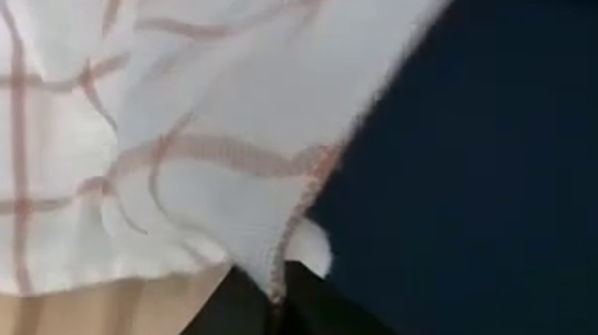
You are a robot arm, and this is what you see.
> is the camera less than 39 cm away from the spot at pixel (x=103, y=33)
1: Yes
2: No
1: Yes
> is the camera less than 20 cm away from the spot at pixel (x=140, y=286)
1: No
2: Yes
1: No
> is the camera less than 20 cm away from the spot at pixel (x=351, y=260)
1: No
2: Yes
1: No
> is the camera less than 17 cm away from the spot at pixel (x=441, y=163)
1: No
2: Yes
1: No
